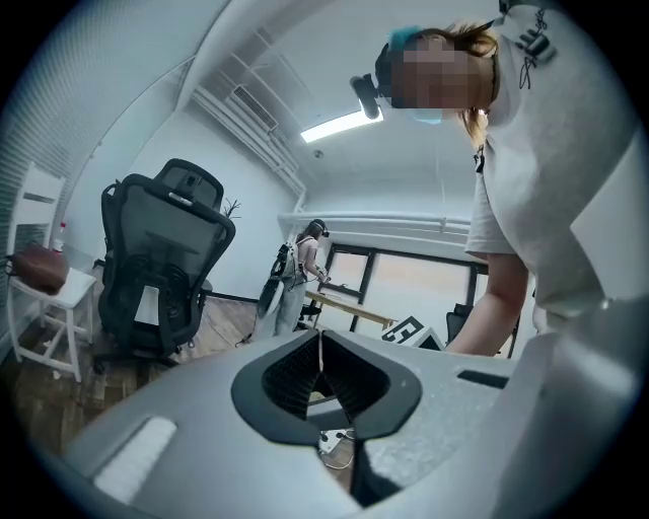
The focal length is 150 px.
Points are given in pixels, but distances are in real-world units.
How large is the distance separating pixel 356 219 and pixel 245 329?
90.02 inches

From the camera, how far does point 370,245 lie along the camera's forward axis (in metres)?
2.948

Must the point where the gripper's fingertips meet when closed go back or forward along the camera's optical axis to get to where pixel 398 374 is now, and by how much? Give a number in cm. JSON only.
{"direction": "back", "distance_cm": 5.8}

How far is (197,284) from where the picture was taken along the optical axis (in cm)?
58.5

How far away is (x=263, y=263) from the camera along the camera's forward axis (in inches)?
125.50

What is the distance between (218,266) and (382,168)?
11.774ft

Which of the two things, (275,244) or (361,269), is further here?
(275,244)

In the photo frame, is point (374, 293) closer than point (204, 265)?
No

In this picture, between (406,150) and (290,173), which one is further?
(290,173)

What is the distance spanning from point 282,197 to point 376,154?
2.181 m

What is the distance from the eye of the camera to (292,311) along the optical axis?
1.511 m

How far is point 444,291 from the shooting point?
6.658ft

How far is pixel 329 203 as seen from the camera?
3.242m

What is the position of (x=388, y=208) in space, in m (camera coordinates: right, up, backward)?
(1.148, 0.820, -2.496)

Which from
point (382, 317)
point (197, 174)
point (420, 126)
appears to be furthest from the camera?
point (420, 126)

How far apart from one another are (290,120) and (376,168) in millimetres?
1881

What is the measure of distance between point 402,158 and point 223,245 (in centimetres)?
305.1

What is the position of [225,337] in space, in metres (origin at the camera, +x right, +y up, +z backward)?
(-1.049, -0.885, -1.374)

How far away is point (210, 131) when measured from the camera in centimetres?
179.3

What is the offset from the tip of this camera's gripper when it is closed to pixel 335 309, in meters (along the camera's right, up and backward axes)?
(0.220, -0.986, -2.698)

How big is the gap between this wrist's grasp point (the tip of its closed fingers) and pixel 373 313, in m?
1.627

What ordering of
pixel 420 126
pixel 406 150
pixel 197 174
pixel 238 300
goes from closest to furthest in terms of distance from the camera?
pixel 197 174
pixel 420 126
pixel 406 150
pixel 238 300

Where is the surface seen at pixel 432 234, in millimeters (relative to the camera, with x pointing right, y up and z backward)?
(1651, 310, -2021)

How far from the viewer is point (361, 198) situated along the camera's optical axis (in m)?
2.869

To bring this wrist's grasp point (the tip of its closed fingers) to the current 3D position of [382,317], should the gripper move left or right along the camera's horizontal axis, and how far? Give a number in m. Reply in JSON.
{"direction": "right", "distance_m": 0.610}

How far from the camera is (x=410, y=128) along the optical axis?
175.9 centimetres

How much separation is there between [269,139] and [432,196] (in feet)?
9.777
